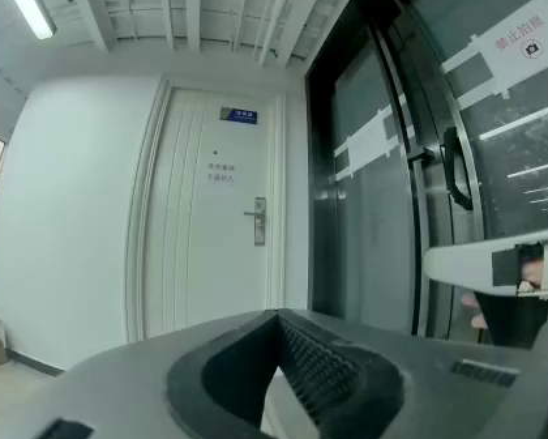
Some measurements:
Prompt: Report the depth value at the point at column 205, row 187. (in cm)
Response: roughly 130.7 cm

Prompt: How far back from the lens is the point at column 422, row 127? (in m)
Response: roughly 0.631 m

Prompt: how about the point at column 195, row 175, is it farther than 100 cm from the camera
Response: yes

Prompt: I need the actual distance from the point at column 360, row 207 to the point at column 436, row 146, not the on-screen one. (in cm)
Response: roughly 53.5 cm

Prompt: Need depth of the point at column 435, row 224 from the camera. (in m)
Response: roughly 0.592 m

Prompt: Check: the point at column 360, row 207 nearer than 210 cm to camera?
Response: yes

